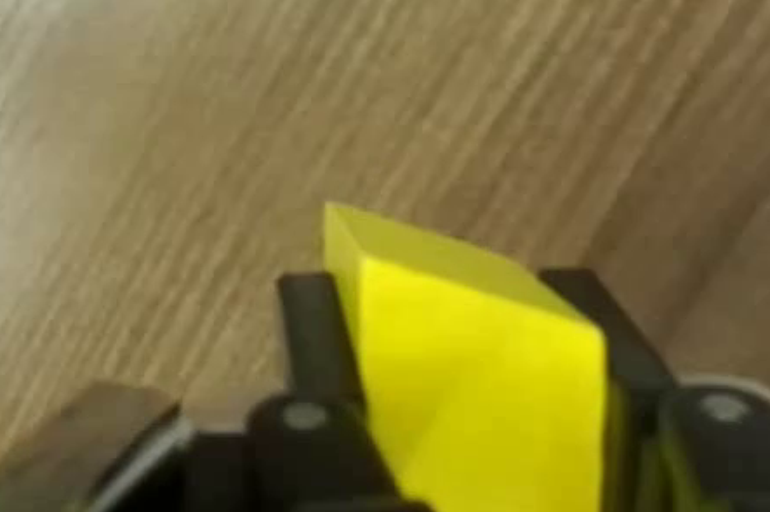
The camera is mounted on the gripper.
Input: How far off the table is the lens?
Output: It's 27.8 cm up.
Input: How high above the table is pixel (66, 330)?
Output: Its height is 0.0 cm.
